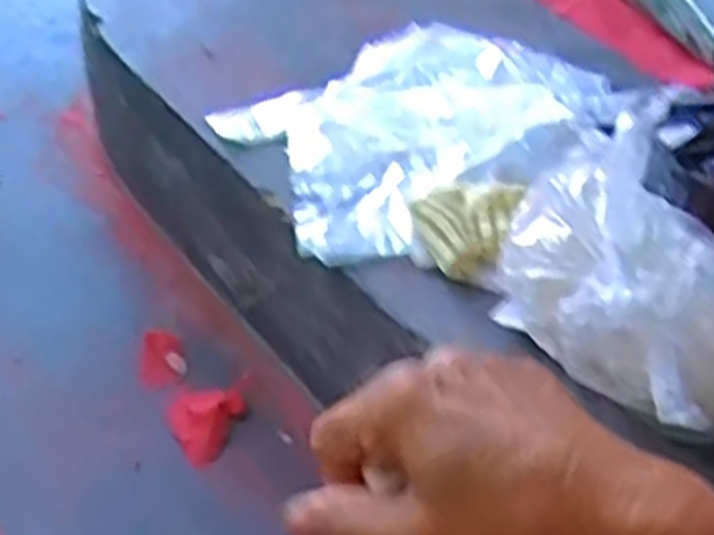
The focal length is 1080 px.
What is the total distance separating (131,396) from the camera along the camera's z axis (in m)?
0.94

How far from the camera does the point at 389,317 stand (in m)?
0.80

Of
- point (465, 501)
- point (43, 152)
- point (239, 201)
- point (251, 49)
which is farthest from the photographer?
point (43, 152)

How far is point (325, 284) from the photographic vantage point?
2.777 ft

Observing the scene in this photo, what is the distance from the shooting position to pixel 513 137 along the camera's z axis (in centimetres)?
91.5

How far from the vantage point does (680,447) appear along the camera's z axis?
713 mm

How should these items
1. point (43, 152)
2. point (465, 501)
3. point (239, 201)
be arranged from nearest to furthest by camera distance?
1. point (465, 501)
2. point (239, 201)
3. point (43, 152)

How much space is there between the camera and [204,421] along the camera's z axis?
91.8cm

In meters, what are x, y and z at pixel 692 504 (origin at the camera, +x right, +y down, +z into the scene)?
(0.095, 0.067, 0.301)

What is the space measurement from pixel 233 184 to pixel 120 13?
241 mm

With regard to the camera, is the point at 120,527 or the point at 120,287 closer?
the point at 120,527

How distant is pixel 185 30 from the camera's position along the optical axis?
103.5cm

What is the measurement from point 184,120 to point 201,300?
0.559ft

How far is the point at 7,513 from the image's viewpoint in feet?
2.77

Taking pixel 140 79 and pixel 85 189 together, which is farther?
pixel 85 189

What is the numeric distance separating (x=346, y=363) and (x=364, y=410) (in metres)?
0.54

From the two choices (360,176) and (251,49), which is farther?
(251,49)

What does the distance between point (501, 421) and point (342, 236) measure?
1.738 feet

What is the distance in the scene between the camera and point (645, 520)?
0.965 feet

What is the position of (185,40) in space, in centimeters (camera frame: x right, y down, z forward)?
(-16.1, -21.4, 102.4)

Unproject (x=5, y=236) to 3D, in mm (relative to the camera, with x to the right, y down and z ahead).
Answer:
(-340, -30, 1057)

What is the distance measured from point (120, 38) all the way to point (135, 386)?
328mm

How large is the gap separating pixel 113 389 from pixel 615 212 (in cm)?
46.5
